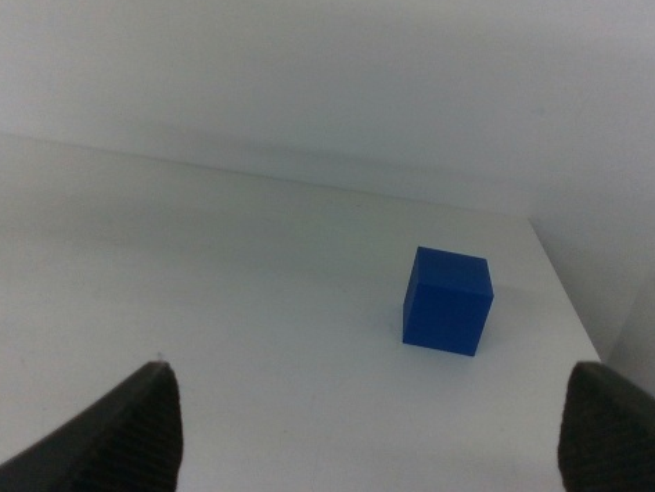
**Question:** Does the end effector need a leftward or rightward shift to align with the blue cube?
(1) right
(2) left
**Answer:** 1

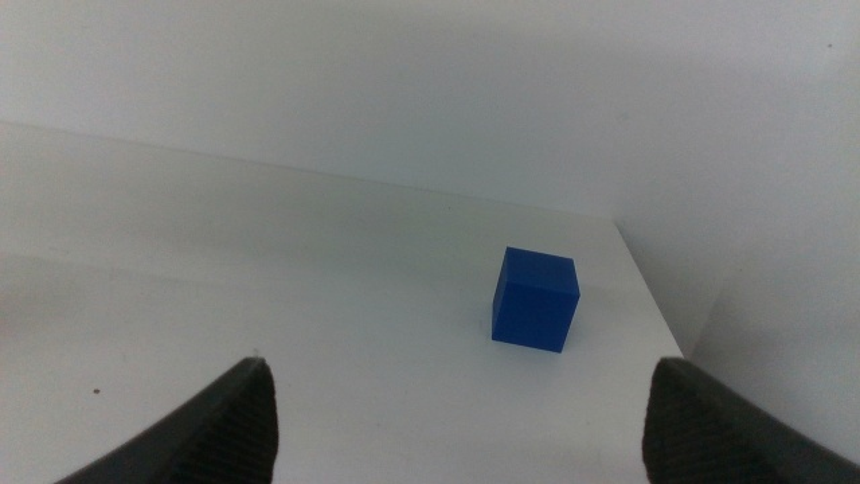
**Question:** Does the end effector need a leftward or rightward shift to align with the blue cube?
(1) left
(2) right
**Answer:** 2

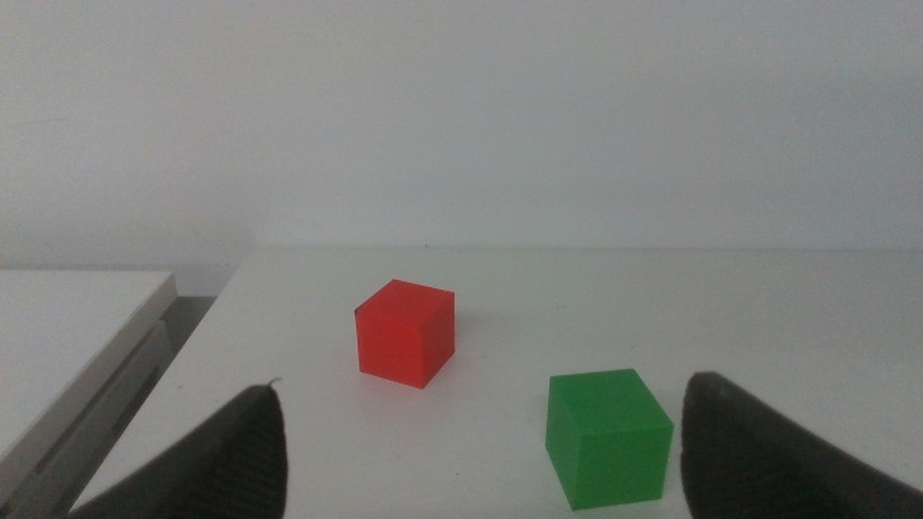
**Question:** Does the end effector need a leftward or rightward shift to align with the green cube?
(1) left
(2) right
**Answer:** 2

